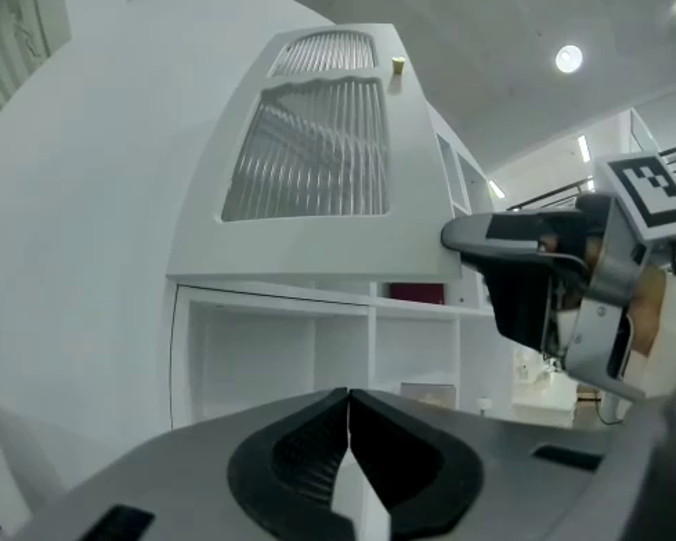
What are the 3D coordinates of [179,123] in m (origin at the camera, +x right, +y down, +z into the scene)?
(-0.474, -0.444, 0.474)

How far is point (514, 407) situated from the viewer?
877 millimetres

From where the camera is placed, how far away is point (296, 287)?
0.901ft

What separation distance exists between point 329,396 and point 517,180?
670.2cm

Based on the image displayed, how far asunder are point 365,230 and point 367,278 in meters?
0.043

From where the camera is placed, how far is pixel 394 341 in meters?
0.655

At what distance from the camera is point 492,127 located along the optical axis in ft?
11.899

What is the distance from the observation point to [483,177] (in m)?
0.818

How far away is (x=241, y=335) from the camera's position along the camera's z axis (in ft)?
1.453

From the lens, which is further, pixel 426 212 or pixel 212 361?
pixel 212 361

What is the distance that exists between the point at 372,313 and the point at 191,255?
0.891 feet

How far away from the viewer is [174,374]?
0.624 feet

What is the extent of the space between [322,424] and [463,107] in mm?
5805

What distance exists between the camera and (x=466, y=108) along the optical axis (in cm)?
356.1

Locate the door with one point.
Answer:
[315,141]

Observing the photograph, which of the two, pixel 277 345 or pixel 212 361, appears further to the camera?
pixel 277 345

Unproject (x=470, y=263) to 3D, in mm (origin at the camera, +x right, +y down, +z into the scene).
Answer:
(117, -8, 166)

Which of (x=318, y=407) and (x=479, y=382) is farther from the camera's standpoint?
(x=479, y=382)
